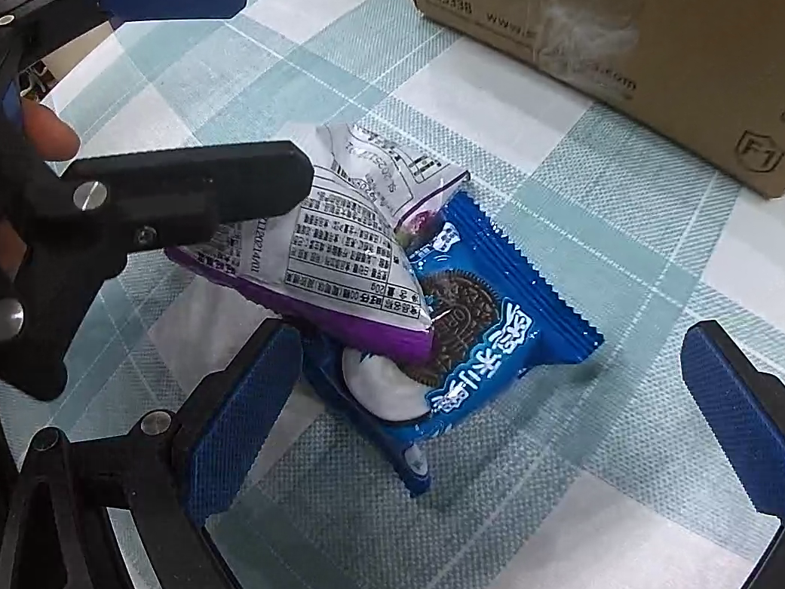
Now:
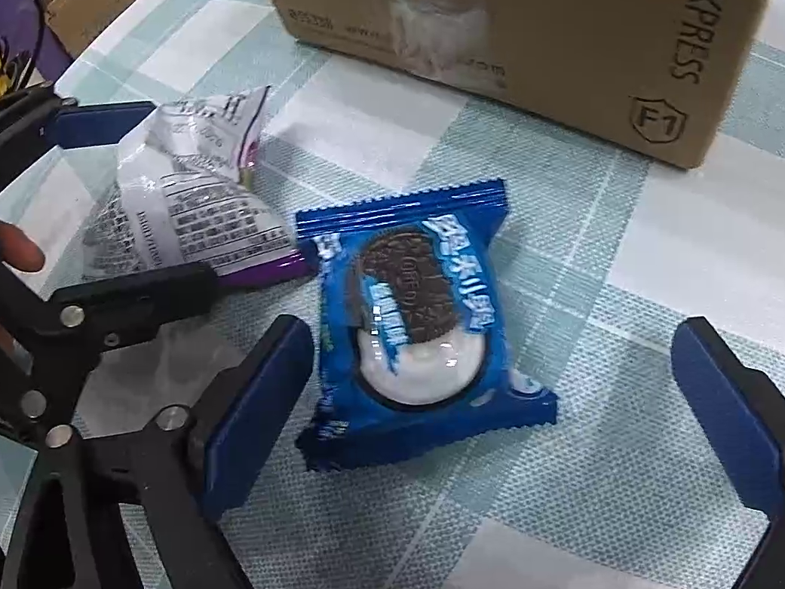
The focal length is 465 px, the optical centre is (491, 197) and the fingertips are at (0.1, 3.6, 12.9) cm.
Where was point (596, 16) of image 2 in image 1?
[733, 59]
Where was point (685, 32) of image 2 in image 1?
out of view
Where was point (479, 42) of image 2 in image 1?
[622, 57]
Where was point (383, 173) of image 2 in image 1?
[513, 155]
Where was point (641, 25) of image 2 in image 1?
[768, 74]
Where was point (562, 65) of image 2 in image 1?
[691, 91]
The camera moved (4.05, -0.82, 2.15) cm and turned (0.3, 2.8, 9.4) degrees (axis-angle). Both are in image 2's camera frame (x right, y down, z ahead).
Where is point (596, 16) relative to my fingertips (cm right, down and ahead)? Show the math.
In image 1: (733, 59)
Lens distortion: too large to triangulate
Depth by eye ~ 13.4 cm
Right of the camera ~ 3.3 cm
Down from the camera ~ -5.6 cm
From the fingertips = (right, down, depth) - fingertips = (3.3, -5.6, 13.4) - (0.1, 3.6, 12.9) = (3.2, -9.2, 0.5) cm
Between the fingers? no
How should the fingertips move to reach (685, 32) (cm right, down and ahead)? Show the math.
In image 1: out of view, so can't triangulate
Depth by eye ~ 12.2 cm
Right of the camera ~ 5.7 cm
Down from the camera ~ -4.8 cm
From the fingertips = (right, down, depth) - fingertips = (5.7, -4.8, 12.2) - (0.1, 3.6, 12.9) = (5.6, -8.4, -0.7) cm
Between the fingers? no
